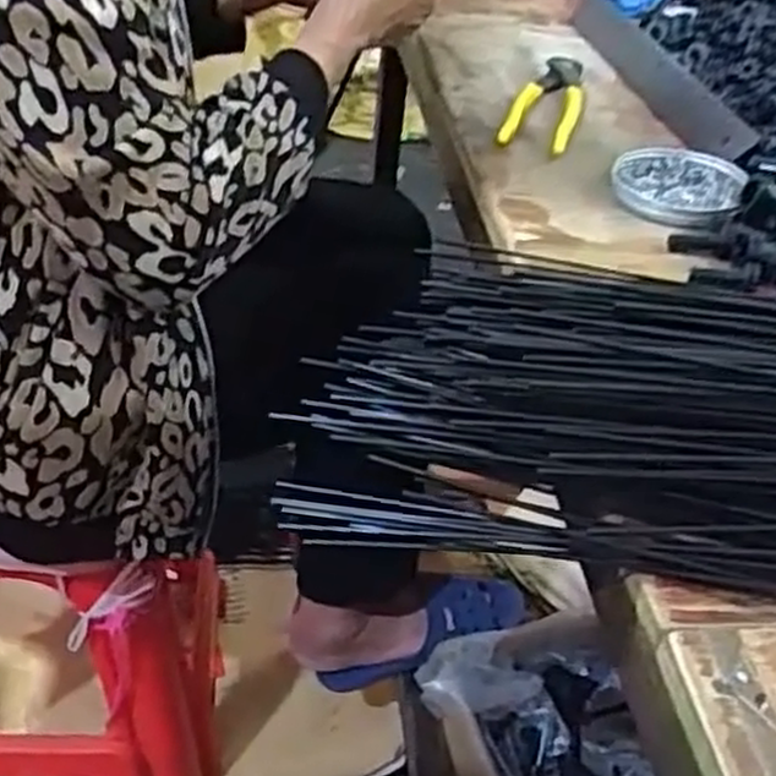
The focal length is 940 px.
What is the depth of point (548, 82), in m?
0.728
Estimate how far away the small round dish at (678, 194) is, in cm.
63.9
